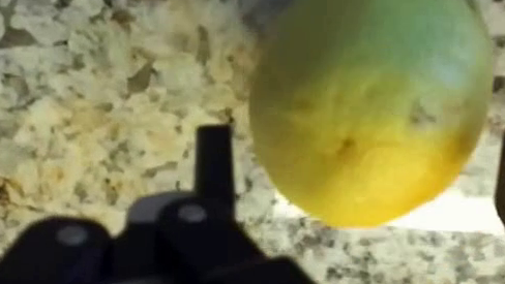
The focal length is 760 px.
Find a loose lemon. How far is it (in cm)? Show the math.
Position in the image: (373, 86)
Endpoints: (248, 93), (491, 91)
Size in the image = sqrt((491 - 248)^2 + (93 - 91)^2) = 243 px
True size ≈ 5.4 cm
Distance = focal length * true size / size in the image = 760 * 5.4 / 243 = 16.9 cm
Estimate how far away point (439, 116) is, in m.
0.160
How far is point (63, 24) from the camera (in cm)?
22.8
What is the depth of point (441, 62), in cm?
15.9
